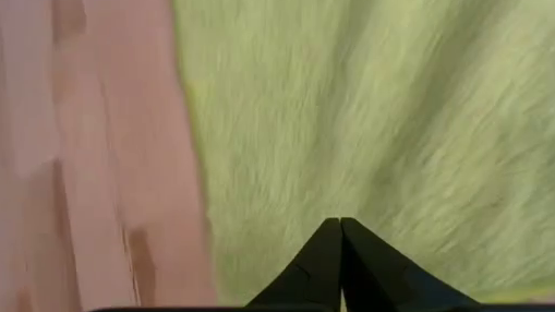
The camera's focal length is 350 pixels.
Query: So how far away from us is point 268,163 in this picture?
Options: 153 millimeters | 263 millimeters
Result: 153 millimeters
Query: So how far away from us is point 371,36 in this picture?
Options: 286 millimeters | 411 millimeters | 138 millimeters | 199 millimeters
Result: 138 millimeters
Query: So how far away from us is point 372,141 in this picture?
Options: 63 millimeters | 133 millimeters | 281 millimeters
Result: 133 millimeters
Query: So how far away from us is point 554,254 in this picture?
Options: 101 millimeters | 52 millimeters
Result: 101 millimeters
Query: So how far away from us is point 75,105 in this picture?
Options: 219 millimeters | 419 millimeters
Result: 219 millimeters
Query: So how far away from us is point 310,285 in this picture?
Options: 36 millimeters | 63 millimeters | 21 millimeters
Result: 63 millimeters
